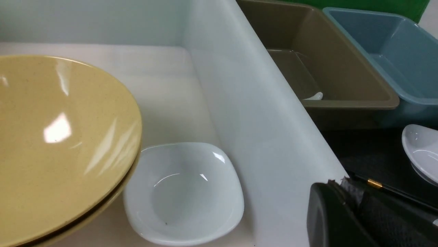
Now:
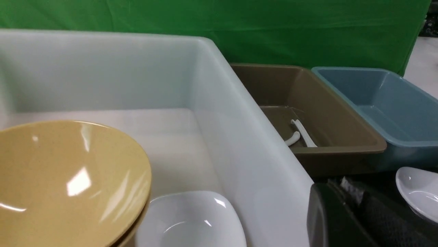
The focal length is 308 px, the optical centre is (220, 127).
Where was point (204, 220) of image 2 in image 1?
[200, 173]
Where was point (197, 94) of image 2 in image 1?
[194, 32]
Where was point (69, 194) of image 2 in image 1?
[47, 140]
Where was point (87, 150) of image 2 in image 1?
[66, 92]
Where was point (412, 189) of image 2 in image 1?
[417, 147]
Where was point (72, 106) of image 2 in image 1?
[51, 37]
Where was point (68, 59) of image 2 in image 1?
out of view
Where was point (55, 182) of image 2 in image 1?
[31, 127]
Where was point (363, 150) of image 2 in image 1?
[375, 106]
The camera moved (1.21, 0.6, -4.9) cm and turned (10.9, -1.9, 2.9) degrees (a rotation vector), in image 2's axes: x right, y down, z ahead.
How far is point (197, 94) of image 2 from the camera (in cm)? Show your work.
In image 1: (194, 32)
Lens distortion: small
Without the rotation = (194, 32) rotated by (-10.9, 1.9, -2.9) degrees = (202, 95)
Shift in x = 202 − 197 = 5 px, too small to triangulate
Estimated depth ≈ 62.7 cm
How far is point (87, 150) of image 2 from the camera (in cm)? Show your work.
In image 1: (66, 92)
Lens distortion: small
Without the rotation = (66, 92) rotated by (-10.9, 1.9, -2.9) degrees = (79, 158)
Shift in x = 79 − 87 = -8 px, too small to triangulate
Estimated depth ≈ 41.1 cm
